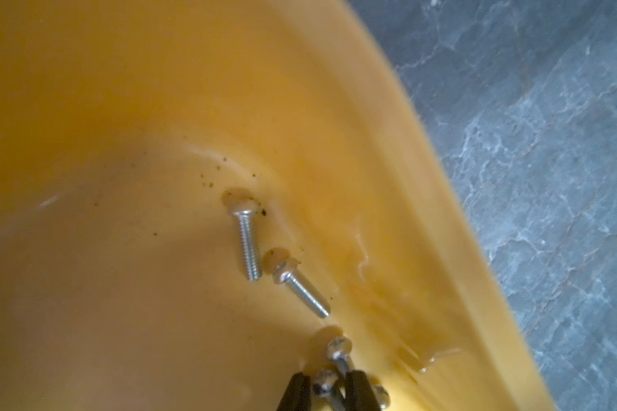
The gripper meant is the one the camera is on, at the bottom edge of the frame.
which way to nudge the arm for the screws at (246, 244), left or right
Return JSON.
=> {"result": "left"}
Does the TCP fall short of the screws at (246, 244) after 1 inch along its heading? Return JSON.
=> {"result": false}
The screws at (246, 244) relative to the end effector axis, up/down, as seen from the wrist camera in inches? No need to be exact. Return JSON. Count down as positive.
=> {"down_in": -2}
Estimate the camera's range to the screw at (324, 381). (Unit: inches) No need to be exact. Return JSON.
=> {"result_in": 4}
